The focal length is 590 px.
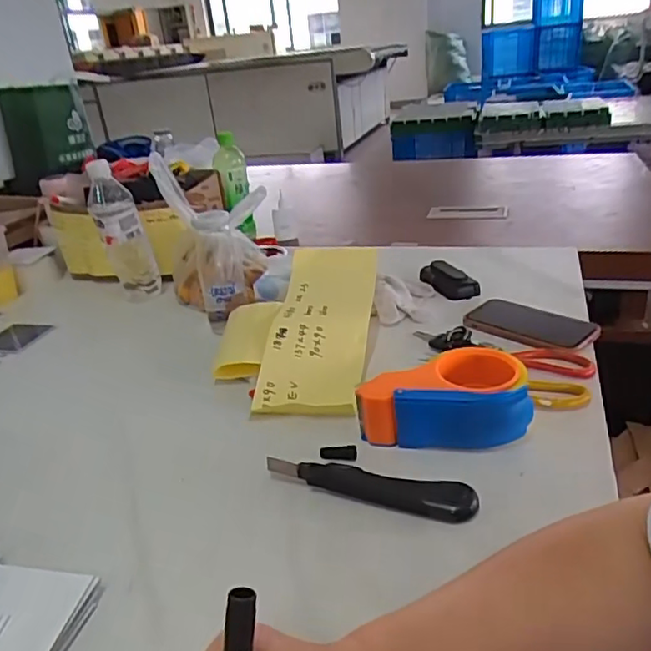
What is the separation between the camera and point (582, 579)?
13.37 inches

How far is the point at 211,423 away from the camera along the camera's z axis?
0.610m

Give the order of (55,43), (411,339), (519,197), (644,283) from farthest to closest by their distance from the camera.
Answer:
(55,43)
(519,197)
(644,283)
(411,339)

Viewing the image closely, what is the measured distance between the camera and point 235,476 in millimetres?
545

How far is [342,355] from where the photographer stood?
0.676 meters

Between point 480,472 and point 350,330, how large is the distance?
0.243 metres

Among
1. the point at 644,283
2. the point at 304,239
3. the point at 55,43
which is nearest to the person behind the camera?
the point at 644,283

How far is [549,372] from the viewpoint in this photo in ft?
2.084

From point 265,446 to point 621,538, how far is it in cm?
32.1

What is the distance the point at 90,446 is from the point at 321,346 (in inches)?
10.79

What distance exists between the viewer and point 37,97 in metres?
1.381

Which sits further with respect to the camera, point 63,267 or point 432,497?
point 63,267

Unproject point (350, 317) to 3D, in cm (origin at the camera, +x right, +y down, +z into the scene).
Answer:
(3.1, -1.0, 71.1)

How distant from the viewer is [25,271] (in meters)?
1.009

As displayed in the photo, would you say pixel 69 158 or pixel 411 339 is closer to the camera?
pixel 411 339

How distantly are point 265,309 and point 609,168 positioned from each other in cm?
109.9

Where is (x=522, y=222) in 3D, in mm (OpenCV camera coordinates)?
(390, -205, 1167)

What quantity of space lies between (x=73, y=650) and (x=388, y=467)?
273 mm

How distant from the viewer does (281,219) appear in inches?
44.74

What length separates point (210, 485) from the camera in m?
0.538

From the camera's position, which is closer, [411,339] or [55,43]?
[411,339]

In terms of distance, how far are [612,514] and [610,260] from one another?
689 millimetres

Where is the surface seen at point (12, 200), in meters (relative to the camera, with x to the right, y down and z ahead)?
(-0.644, -0.257, 1.211)
